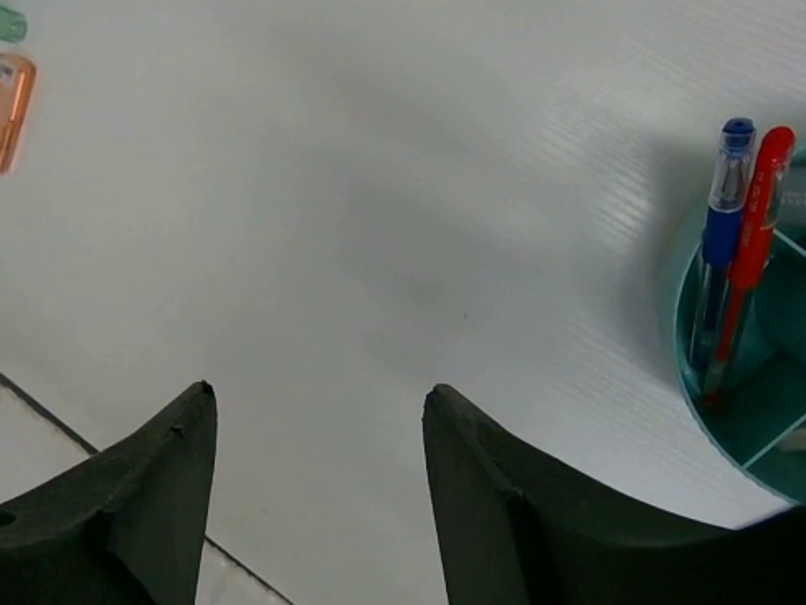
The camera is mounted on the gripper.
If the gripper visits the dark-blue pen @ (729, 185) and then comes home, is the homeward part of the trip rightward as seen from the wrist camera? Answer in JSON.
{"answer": "no"}
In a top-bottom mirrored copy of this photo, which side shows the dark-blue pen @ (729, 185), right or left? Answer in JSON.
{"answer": "right"}
